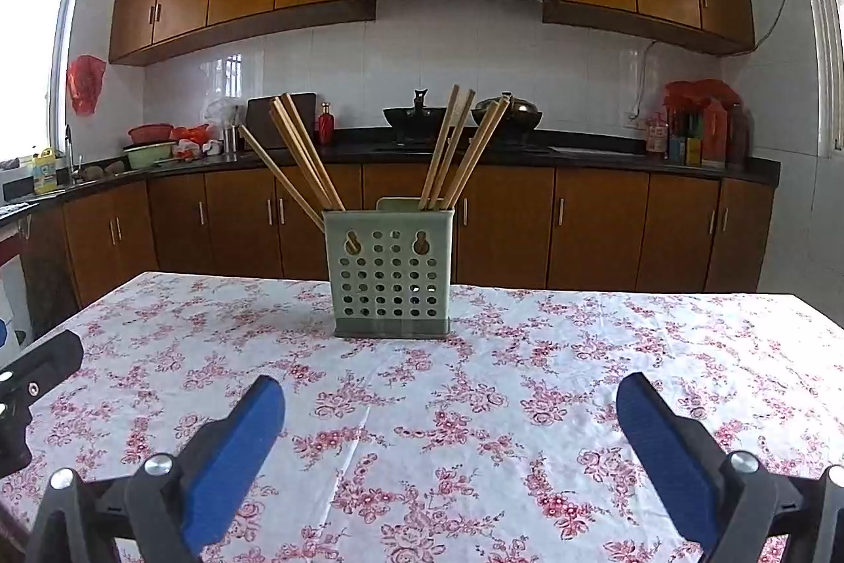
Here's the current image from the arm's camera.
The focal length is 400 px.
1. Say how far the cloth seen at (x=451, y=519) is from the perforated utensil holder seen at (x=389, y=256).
Approximately 0.256m.
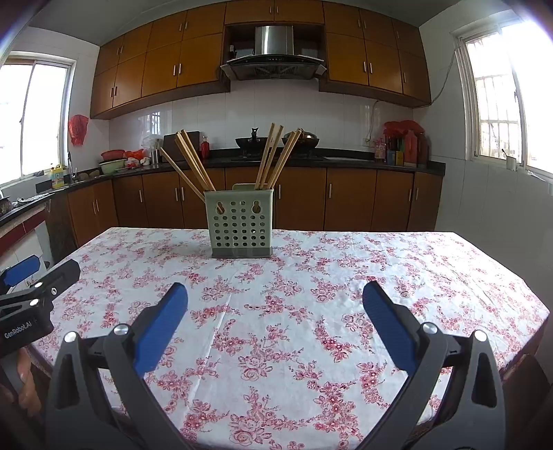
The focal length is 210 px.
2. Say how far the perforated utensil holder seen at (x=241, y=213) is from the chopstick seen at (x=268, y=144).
Approximately 0.140m.
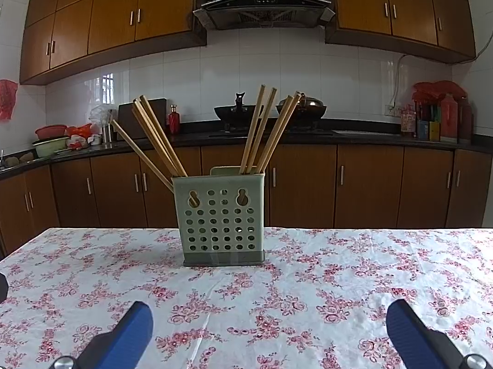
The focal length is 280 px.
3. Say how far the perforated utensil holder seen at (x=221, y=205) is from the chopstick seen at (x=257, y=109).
Approximately 0.144m.
